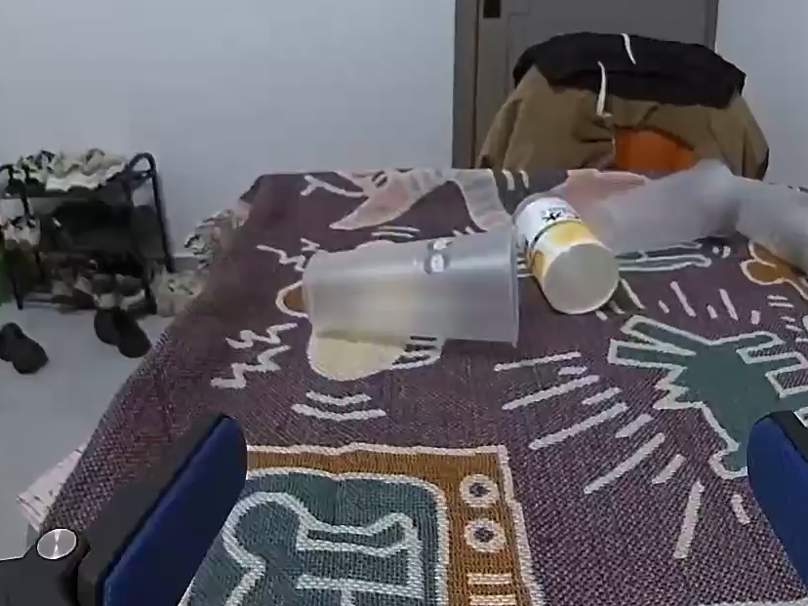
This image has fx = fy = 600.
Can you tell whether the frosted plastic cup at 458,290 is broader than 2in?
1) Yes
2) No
1) Yes
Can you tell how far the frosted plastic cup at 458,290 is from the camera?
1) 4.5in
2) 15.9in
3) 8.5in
2) 15.9in
